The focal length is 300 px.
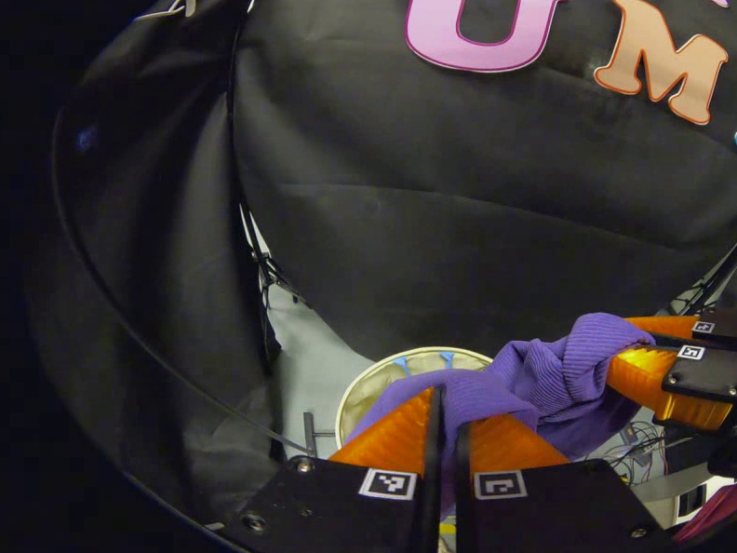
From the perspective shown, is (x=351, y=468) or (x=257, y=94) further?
(x=257, y=94)

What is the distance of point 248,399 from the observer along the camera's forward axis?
2.729 feet

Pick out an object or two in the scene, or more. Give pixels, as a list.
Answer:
- purple garment [548,377]
- laundry hamper [395,368]

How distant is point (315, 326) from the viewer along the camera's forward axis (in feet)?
3.894

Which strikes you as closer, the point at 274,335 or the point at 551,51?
the point at 551,51

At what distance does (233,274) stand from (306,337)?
21.02 inches

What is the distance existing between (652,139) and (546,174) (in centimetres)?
24.8

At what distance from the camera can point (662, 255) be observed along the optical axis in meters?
0.441

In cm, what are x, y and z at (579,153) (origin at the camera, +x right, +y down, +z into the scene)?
(36.2, -25.7, 39.2)

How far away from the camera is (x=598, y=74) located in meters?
0.271

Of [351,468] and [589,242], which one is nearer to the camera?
[351,468]

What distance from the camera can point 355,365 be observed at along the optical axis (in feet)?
3.543

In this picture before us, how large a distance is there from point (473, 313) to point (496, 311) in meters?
0.061

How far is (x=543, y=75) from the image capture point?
0.319m

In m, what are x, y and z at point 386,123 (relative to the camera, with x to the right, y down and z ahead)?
(0.015, -0.307, 0.469)

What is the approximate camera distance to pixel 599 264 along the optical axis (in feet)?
1.721

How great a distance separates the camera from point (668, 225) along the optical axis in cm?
40.1

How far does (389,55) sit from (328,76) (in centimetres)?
11.9
